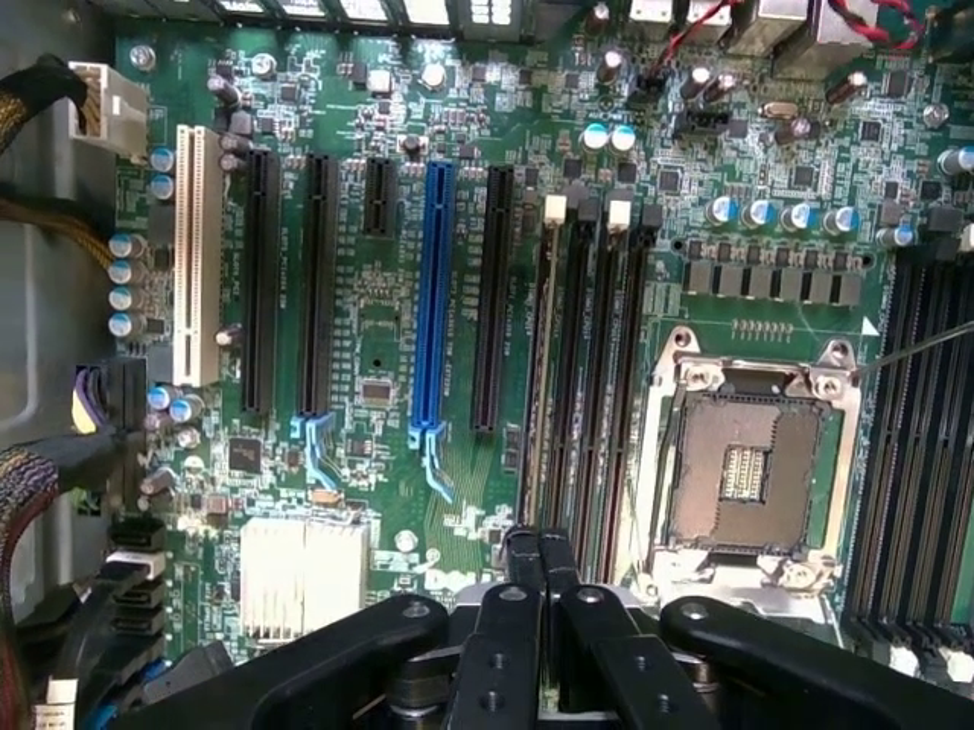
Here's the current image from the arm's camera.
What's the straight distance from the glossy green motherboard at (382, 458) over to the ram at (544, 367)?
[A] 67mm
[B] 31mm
[A] 67mm
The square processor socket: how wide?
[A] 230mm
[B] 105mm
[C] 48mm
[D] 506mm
[C] 48mm
